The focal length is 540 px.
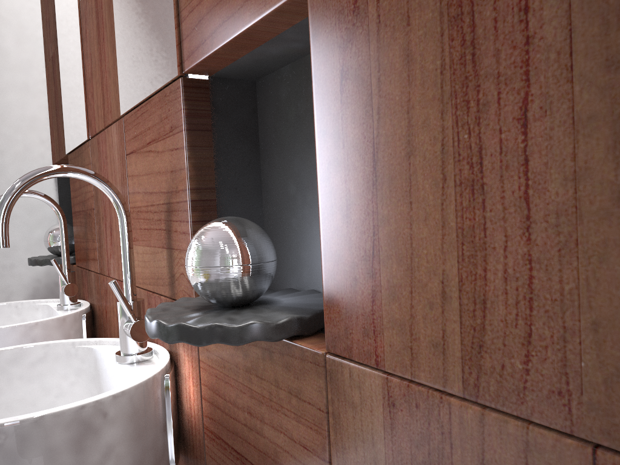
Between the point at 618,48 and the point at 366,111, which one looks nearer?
the point at 618,48

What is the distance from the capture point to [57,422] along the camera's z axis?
2.00 ft

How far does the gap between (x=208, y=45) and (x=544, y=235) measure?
1.62 ft

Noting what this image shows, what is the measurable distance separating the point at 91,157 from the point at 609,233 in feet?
3.99

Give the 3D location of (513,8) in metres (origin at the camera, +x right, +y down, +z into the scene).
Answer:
(0.11, -0.12, 0.30)

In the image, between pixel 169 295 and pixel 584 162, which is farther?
pixel 169 295

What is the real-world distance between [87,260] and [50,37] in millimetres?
748

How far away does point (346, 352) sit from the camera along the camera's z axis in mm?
451

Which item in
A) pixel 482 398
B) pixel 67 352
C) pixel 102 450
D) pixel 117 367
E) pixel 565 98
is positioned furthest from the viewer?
pixel 67 352

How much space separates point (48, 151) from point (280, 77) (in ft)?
4.38

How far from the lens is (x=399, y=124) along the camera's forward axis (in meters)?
0.38

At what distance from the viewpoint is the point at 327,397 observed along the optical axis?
482 mm

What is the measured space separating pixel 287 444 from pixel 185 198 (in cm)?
36

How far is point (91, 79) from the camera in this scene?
1196mm

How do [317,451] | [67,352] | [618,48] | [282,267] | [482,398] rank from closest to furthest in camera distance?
1. [618,48]
2. [482,398]
3. [317,451]
4. [282,267]
5. [67,352]

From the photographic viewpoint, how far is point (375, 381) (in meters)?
0.42

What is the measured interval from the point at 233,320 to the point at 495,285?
0.29 metres

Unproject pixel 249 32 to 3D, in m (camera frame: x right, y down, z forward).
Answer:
(-0.06, -0.21, 0.58)

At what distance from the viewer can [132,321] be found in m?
0.81

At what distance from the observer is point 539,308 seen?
0.97ft

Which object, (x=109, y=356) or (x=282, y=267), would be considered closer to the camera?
(x=282, y=267)

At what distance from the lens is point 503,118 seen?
31 cm

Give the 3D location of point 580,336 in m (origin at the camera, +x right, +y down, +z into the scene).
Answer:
(0.14, 0.05, 0.28)
